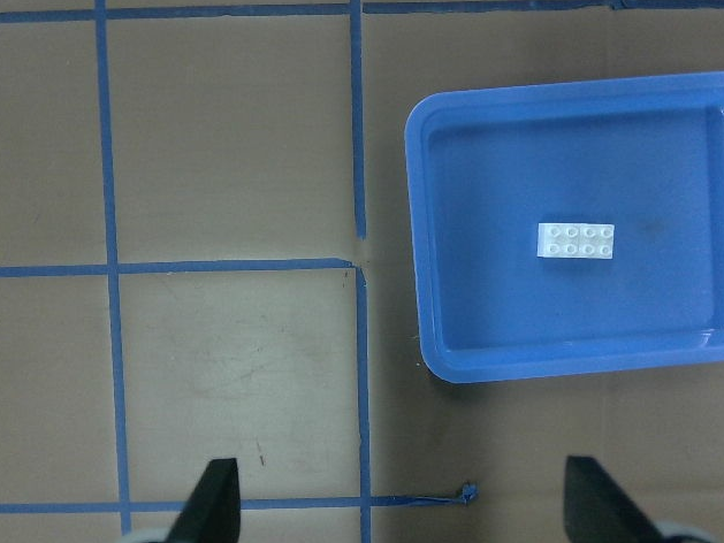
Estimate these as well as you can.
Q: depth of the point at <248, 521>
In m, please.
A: I'd say 0.535 meters.
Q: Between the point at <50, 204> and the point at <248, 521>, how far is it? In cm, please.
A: Roughly 36.7 centimeters in a straight line.
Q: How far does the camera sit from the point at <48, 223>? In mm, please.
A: That's 516 millimeters.
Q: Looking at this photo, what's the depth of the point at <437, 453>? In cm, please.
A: Maybe 53.1 centimeters.
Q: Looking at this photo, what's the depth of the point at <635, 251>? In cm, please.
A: I'd estimate 51.8 centimeters.
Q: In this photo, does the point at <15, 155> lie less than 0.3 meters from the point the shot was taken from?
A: no
